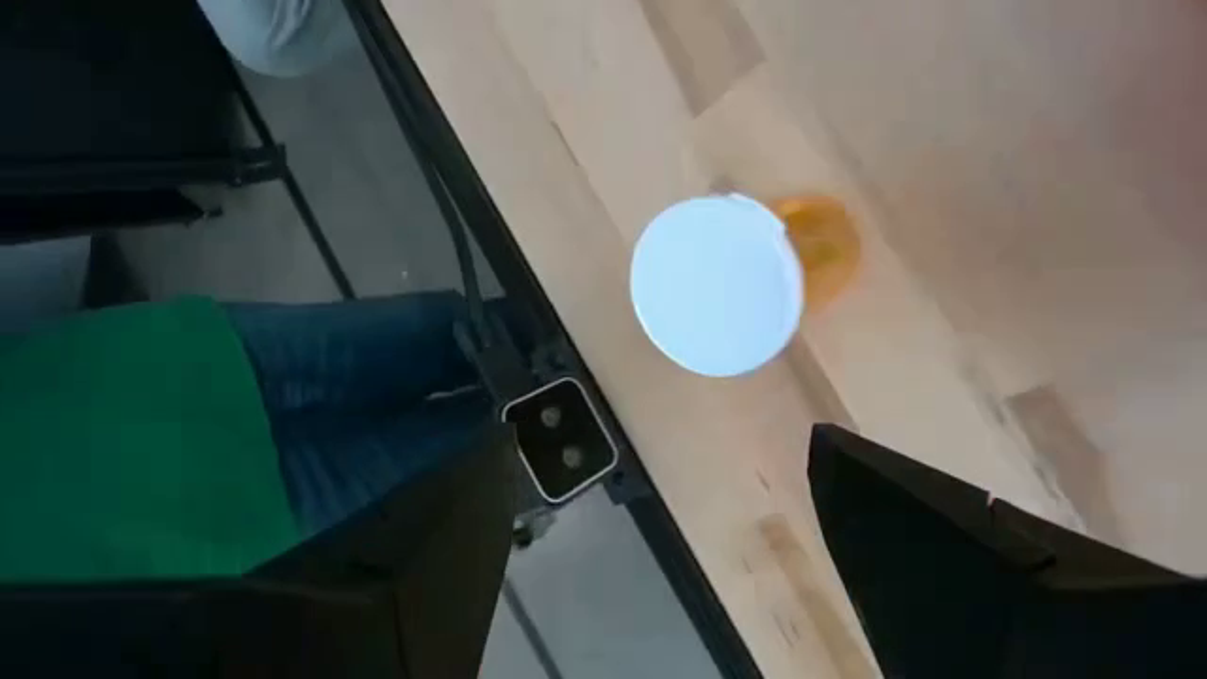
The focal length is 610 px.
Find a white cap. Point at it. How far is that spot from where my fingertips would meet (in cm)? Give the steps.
Where the fingertips would meet: pixel (671, 445), depth ~ 10.9 cm
White cap: pixel (713, 276), depth ~ 15.0 cm
Forward = object depth - fingertip depth = 15.0 - 10.9 = 4.1 cm
Right of the fingertips ~ 1.4 cm
Down from the fingertips ~ -3.4 cm
Total distance = sqrt(forward**2 + right**2 + down**2) = sqrt(4.1**2 + 1.4**2 + (-3.4)**2) = 5.5 cm
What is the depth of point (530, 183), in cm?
26.6
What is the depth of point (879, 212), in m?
0.185
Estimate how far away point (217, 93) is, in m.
1.825
